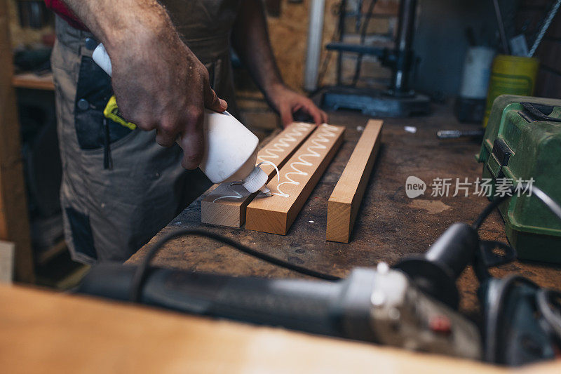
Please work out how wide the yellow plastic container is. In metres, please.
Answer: 0.088 m.
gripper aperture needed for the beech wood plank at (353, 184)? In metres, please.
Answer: 0.034 m.
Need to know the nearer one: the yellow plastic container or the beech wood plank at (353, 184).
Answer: The beech wood plank.
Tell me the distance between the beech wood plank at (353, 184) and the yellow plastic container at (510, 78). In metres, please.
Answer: 0.517 m.
